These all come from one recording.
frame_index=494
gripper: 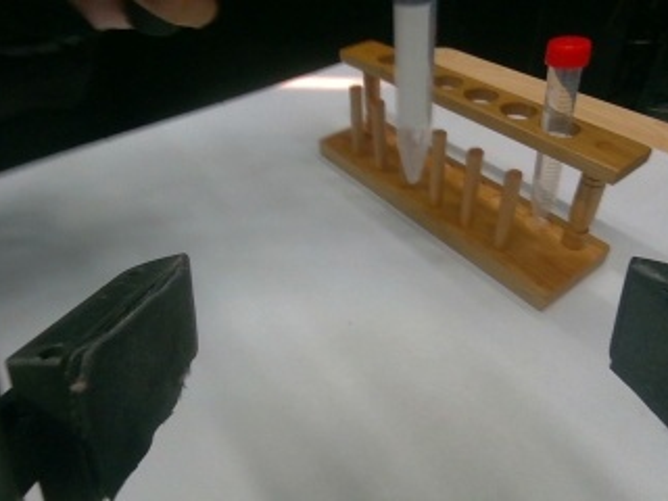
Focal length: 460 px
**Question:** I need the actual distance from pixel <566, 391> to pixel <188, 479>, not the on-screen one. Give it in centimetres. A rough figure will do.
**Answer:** 19 centimetres

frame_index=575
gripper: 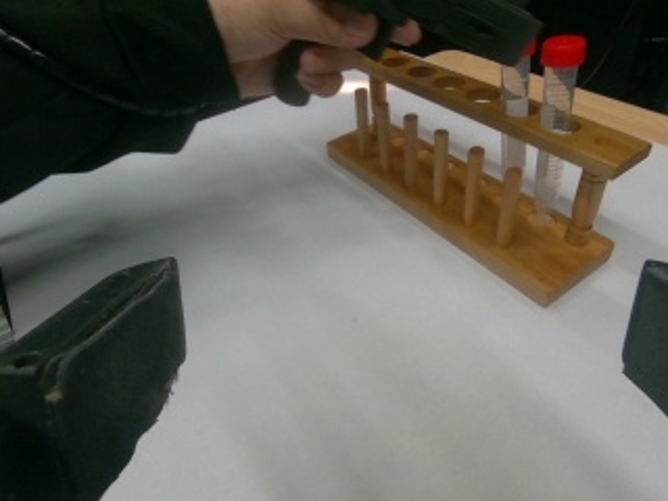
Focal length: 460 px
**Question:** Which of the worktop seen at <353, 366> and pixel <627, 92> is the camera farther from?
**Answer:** pixel <627, 92>

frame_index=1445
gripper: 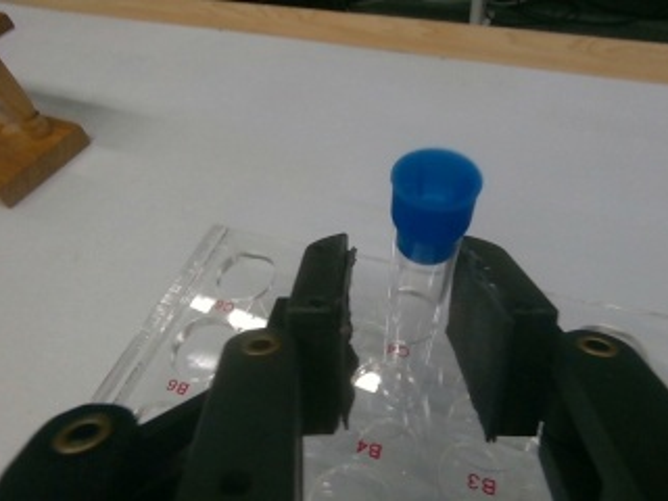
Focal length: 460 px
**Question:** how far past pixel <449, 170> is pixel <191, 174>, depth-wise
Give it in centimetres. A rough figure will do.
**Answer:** 21 centimetres

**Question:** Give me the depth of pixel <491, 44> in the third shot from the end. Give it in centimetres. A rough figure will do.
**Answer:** 148 centimetres

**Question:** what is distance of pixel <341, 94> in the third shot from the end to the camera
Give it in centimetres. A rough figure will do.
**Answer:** 51 centimetres

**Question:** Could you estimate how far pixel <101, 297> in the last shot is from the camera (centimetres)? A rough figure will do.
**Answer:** 23 centimetres

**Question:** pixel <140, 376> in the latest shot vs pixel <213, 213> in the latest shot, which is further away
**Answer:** pixel <213, 213> in the latest shot

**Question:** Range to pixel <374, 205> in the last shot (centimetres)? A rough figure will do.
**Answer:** 24 centimetres

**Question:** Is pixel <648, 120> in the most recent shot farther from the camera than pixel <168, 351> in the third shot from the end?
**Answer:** yes

